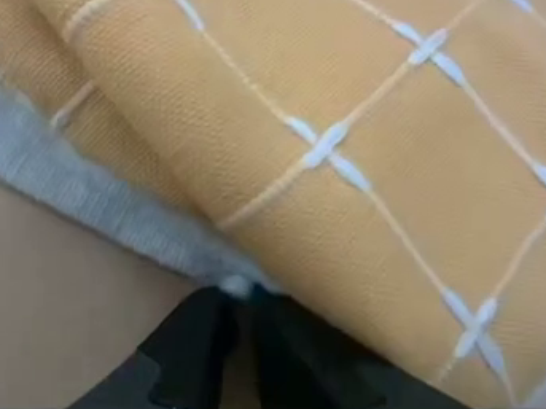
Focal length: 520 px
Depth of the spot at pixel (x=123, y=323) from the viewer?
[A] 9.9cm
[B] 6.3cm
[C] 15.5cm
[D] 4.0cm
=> A
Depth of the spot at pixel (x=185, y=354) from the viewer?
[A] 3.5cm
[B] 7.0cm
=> B
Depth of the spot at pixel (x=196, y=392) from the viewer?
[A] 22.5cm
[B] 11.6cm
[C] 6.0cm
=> C
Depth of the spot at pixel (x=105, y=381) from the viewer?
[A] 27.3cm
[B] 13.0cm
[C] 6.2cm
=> C
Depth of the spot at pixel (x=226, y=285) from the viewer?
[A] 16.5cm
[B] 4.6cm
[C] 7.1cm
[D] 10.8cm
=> D
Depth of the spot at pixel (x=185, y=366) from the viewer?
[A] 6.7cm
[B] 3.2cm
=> A
